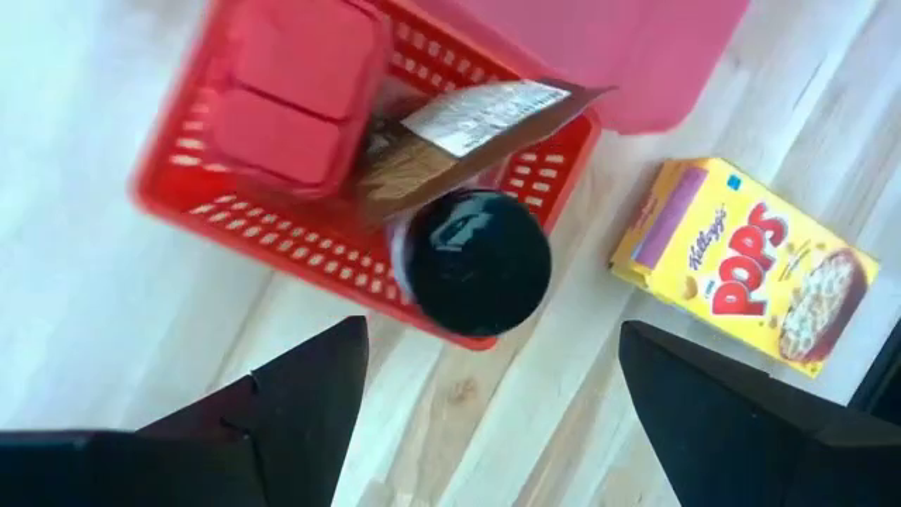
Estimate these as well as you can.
Input: The brown packet closer than 10 cm to the fingertips?
Output: Yes.
Input: How far are the fingers' ends from the red basket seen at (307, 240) (centimetres)?
Output: Approximately 12.3 cm.
